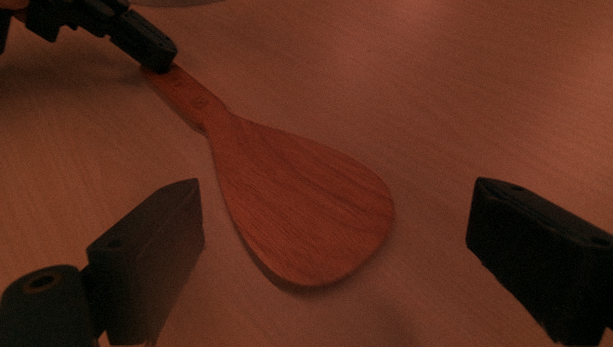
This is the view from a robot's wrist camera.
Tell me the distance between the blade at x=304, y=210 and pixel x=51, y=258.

12.6 cm

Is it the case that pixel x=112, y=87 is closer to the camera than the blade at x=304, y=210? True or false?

false

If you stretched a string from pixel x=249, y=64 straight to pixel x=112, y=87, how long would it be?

10.4 cm

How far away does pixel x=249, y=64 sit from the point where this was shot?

25.1 cm

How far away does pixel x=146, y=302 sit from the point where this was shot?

6.4 cm

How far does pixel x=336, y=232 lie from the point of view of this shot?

15.8 cm

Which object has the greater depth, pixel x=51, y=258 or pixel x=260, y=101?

pixel x=260, y=101

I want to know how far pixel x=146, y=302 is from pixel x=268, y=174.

11.8 cm

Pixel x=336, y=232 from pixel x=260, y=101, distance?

11.3 cm

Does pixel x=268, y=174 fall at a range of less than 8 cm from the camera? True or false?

false

